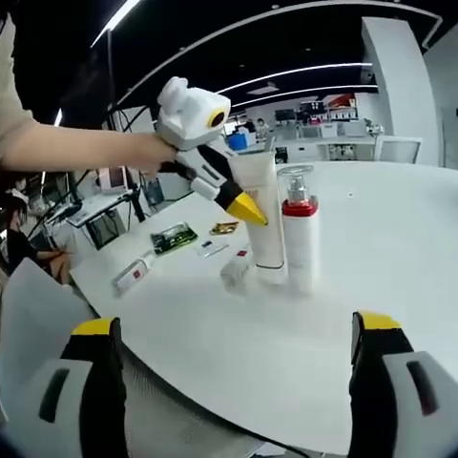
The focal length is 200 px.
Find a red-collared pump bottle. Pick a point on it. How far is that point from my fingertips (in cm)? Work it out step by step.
Where the fingertips would meet: at (253, 310), depth ≈ 12.8 cm
Red-collared pump bottle: at (301, 205), depth ≈ 20.9 cm
Forward = object depth - fingertip depth = 20.9 - 12.8 = 8.1 cm
Right of the fingertips ≈ 5.9 cm
Down from the fingertips ≈ -8.1 cm
Distance = sqrt(forward^2 + right^2 + down^2) = sqrt(8.1^2 + 5.9^2 + (-8.1)^2) = 12.9 cm
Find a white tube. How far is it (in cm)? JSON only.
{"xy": [254, 172], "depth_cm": 23.2}
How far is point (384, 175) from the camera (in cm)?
64.5
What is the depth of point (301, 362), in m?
0.170
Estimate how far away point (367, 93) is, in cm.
382.6
